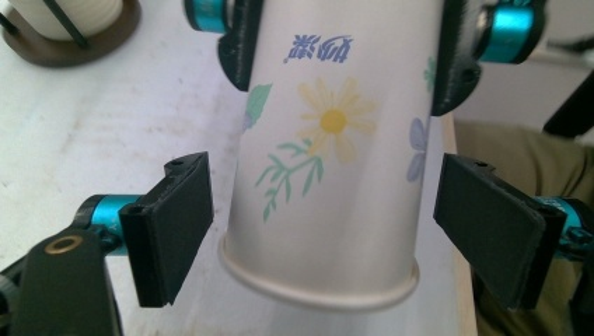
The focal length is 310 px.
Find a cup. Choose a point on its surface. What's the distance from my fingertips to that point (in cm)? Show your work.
Where the fingertips would meet: pixel (322, 188), depth ≈ 11.4 cm
Cup: pixel (315, 247), depth ≈ 8.2 cm
Forward = object depth − fingertip depth = 8.2 − 11.4 = -3.2 cm
Right of the fingertips ≈ -0.4 cm
Down from the fingertips ≈ 1.4 cm
Distance = √(forward² + right² + down²) = √((-3.2)² + (-0.4)² + 1.4²) = 3.5 cm
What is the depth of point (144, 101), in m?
0.228
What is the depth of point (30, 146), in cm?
21.1
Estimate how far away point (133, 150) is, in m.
0.209
